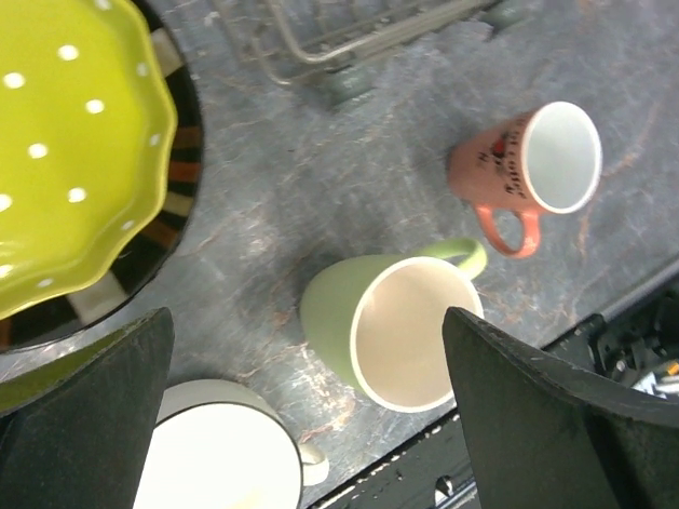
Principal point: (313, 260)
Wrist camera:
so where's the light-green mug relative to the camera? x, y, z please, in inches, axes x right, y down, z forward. (1.9, 2.5, 11.2)
